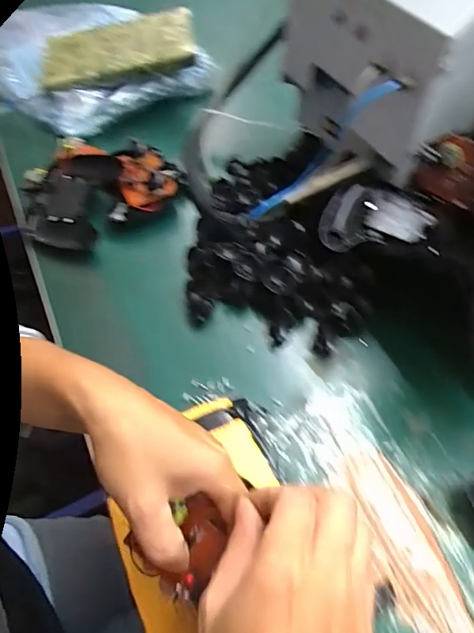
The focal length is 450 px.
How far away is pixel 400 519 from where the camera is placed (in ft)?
1.14

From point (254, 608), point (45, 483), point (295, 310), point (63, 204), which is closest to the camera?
point (254, 608)

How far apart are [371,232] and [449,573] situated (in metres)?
0.30

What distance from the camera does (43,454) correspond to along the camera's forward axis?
2.363 feet

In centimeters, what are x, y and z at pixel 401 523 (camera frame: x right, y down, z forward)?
(12.7, 15.9, 34.6)

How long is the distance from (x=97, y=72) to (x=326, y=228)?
39.8 cm

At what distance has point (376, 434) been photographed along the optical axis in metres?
0.38

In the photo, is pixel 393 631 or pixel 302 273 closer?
pixel 393 631

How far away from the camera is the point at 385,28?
1.300ft

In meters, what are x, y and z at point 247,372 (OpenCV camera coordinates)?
(0.010, 0.051, 0.411)

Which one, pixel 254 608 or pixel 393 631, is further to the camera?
pixel 393 631

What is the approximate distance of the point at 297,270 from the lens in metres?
0.45

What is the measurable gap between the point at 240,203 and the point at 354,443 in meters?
0.29

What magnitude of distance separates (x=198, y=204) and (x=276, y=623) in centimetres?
43.6

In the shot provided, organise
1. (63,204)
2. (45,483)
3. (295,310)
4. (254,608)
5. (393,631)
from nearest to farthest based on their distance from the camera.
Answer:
(254,608)
(393,631)
(295,310)
(63,204)
(45,483)

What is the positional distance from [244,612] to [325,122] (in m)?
0.56

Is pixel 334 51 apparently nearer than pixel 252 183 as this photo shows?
Yes

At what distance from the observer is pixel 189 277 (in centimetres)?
46.9

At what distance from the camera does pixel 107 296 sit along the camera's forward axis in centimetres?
46.7

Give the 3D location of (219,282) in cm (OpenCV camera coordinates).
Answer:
(-1.7, -3.3, 44.6)

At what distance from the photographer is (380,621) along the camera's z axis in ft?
0.99

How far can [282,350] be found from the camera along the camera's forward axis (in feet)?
1.41

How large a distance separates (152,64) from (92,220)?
0.26 m
